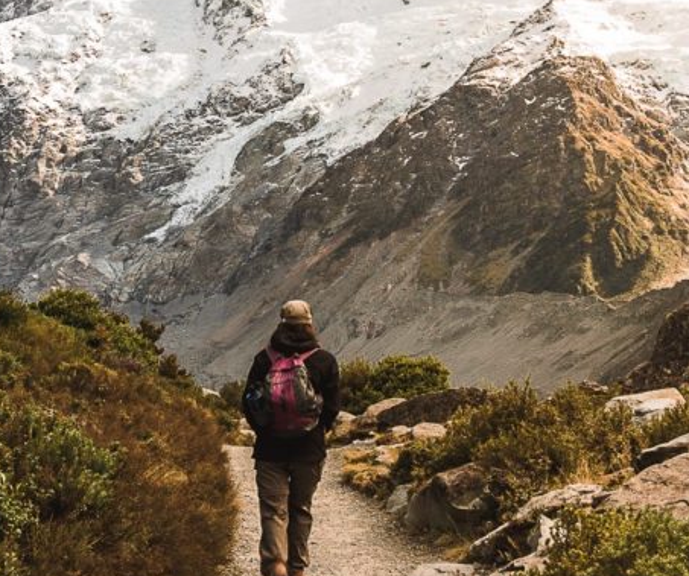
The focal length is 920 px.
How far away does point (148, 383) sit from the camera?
60.4ft

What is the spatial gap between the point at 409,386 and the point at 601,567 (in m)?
39.9

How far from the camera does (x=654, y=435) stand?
13498 millimetres

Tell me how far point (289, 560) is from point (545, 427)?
481 centimetres

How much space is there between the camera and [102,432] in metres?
12.2

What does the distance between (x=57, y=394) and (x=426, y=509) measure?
18.6ft

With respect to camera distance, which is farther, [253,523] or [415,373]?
[415,373]

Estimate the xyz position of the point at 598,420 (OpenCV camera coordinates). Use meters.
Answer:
(3.91, 2.01, 14.10)

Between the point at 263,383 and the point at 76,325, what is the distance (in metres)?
21.8

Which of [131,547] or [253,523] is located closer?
[131,547]

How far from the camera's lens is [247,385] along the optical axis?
10662 mm

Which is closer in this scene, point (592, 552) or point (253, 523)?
point (592, 552)

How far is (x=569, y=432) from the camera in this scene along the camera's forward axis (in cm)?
1346

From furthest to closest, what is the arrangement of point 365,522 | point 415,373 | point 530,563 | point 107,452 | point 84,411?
point 415,373 > point 365,522 > point 84,411 > point 107,452 > point 530,563

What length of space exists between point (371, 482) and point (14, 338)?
7.61m

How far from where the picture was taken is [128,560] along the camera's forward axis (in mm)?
8694

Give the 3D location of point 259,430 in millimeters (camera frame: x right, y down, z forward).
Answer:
(-885, 1512, 10217)

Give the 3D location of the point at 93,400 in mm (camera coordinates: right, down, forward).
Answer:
(-3688, 1635, 14327)

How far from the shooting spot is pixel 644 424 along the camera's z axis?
14.1 meters

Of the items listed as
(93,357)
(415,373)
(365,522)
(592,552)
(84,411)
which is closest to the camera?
(592,552)

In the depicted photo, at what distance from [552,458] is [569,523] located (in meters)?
5.57

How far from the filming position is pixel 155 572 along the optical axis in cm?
893

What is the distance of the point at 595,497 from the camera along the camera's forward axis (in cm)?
1016
